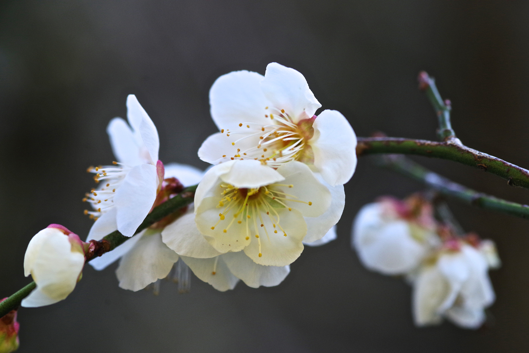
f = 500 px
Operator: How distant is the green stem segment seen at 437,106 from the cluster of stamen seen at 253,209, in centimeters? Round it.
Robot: roughly 4 centimeters
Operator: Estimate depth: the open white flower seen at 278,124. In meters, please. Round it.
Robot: The depth is 0.09 meters.
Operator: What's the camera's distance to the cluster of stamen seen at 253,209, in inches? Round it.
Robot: Around 3 inches.
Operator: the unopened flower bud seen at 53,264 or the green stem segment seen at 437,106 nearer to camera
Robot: The unopened flower bud is closest.
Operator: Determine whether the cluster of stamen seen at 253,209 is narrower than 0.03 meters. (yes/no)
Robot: Yes.
